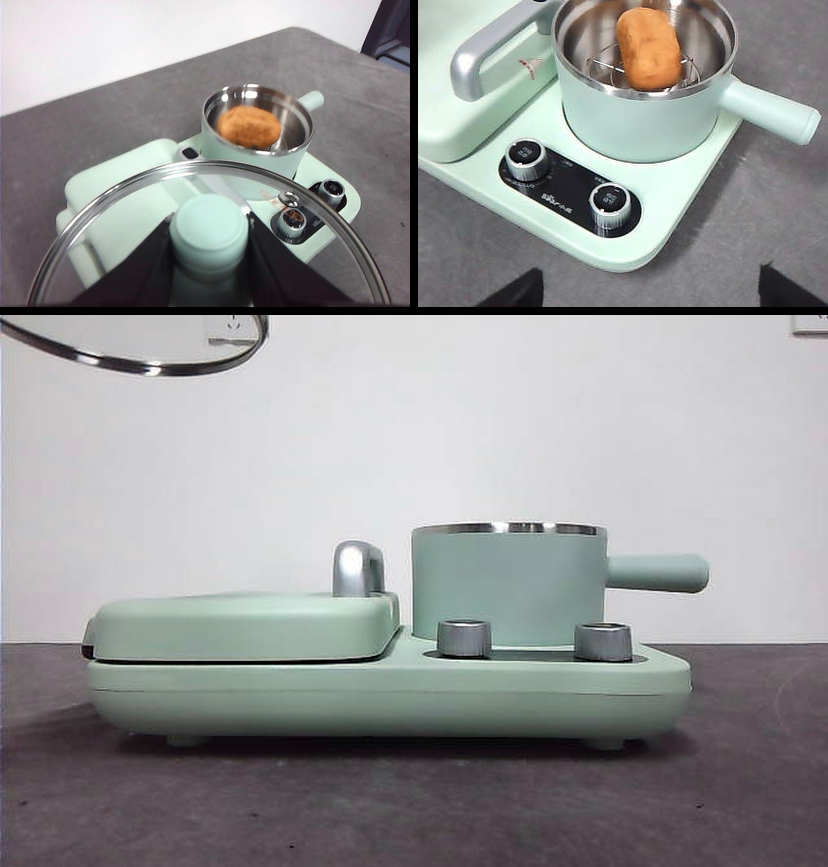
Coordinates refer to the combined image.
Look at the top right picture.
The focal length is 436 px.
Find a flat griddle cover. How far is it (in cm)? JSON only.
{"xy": [421, 80], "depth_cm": 38.7}
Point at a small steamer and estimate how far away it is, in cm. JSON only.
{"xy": [638, 109], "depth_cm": 33.6}
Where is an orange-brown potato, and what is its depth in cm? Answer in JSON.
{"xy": [649, 48], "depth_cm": 36.1}
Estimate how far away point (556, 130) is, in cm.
40.9
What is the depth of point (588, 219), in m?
0.354
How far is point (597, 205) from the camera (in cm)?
34.4
